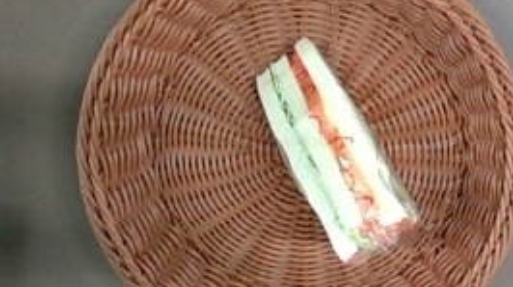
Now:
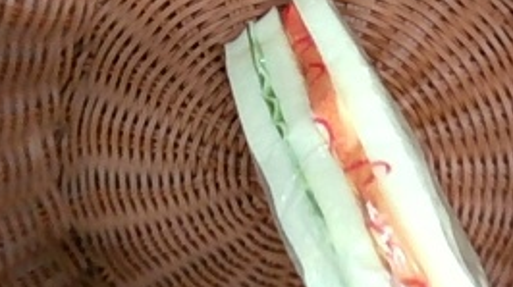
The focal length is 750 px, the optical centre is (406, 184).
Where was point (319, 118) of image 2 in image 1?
[313, 115]
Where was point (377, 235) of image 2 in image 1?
[346, 174]
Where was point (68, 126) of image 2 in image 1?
[159, 129]
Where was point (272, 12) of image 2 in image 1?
[284, 57]
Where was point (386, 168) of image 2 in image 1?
[350, 140]
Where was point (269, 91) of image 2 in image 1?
[283, 102]
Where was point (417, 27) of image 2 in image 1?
[370, 63]
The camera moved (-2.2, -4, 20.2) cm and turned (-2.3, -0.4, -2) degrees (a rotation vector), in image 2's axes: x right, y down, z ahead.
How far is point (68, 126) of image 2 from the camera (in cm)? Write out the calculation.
Match in image 1: (159, 129)
Lens distortion: small
Without the rotation = (159, 129) rotated by (2.3, 0.4, 2) degrees = (166, 90)
Parallax in x = 166 - 68 = 98 px
Pixels from centre = 166 - 406 = -240 px
Depth = (focal length · move right - pixels from centre · move ahead) / parallax = (750 · (-2.2) - (-240) · 20.2) / 98 = (-1650 - (-4848)) / 98 = 3198 / 98 = 32.6 cm
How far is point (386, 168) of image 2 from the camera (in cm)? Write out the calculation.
Match in image 1: (350, 140)
Lens distortion: small
Without the rotation = (350, 140) rotated by (2.3, 0.4, 2) degrees = (357, 108)
Parallax in y = 108 - 168 = -60 px
Pixels from centre = 108 - 184 = -76 px
Depth = (focal length · move down - pixels from centre · move ahead) / parallax = (750 · (-4) - (-76) · 20.2) / (-60) = (-3000 - (-1535.2)) / (-60) = -1464.8 / (-60) = 24.4 cm
